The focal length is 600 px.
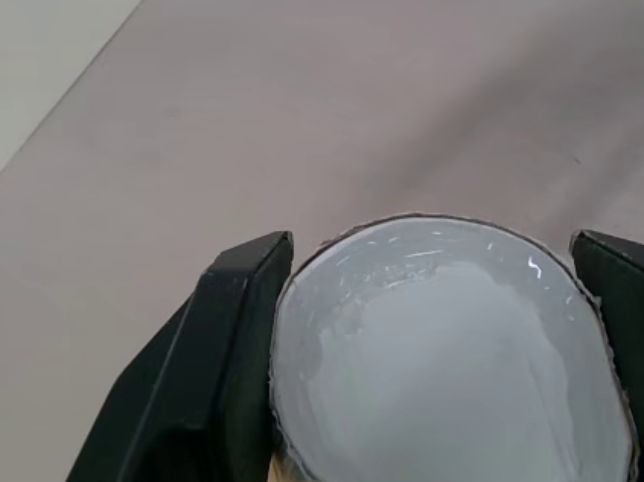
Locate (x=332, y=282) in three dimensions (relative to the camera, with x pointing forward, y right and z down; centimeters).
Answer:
(9.2, 0.2, 0.6)

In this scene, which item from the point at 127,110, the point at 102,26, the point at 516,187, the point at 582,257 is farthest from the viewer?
the point at 102,26

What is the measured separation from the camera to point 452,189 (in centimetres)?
31.9

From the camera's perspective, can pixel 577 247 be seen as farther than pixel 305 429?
Yes

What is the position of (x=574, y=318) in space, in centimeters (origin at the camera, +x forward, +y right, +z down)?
(8.3, 3.6, 1.1)

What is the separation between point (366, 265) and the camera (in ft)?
0.308

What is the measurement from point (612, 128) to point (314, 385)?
0.325 meters

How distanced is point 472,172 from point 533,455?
270 mm

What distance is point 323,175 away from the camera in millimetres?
332

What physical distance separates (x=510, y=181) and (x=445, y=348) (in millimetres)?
257

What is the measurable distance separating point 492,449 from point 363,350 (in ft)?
0.073

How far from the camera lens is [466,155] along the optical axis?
0.334 metres

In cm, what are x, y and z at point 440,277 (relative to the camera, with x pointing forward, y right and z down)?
(8.9, 1.8, 0.5)

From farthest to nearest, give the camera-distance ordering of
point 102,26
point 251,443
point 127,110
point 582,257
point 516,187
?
1. point 102,26
2. point 127,110
3. point 516,187
4. point 582,257
5. point 251,443

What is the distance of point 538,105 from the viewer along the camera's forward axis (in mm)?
358

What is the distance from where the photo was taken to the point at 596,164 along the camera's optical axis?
12.78 inches

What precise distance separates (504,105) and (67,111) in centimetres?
27.3

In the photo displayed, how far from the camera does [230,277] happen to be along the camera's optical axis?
0.272 ft

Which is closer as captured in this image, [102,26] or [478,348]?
[478,348]

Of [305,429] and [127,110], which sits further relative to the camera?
[127,110]

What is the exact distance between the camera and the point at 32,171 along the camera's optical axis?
35.7 centimetres

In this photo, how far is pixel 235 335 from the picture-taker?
0.072m

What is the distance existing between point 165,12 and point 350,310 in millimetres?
425
